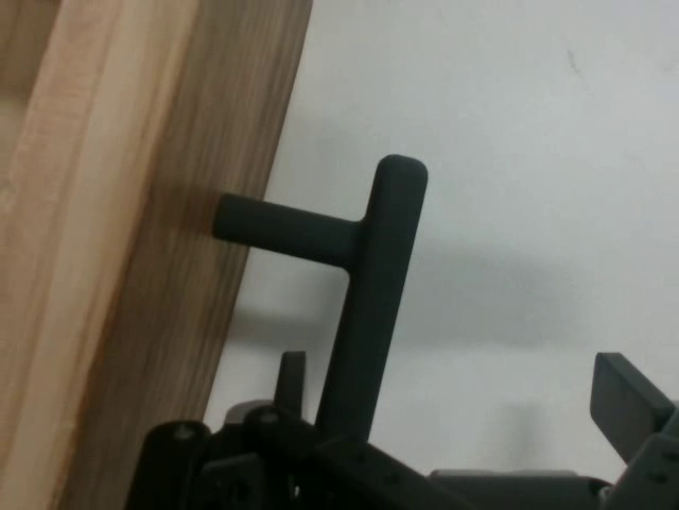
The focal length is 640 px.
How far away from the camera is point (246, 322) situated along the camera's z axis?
0.25 metres

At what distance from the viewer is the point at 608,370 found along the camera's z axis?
0.545 feet

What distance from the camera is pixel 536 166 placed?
25.7cm

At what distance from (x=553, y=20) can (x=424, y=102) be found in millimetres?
63

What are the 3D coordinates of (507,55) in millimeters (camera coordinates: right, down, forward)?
(69, -81, 265)

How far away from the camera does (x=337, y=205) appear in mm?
259

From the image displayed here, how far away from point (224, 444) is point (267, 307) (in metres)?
0.13

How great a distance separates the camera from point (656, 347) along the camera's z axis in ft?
0.80

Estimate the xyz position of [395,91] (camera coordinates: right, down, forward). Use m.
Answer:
(0.023, -0.067, 0.265)

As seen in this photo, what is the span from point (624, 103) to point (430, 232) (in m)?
0.09

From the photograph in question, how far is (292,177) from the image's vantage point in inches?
10.30

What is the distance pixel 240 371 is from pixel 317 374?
0.03m

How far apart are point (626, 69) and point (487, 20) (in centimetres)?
5.9

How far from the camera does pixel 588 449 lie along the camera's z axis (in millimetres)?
239

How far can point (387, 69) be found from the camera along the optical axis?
10.51 inches

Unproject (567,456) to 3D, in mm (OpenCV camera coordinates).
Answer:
(84, 75, 239)

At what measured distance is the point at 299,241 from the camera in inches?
6.68

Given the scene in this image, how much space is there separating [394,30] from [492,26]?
41mm
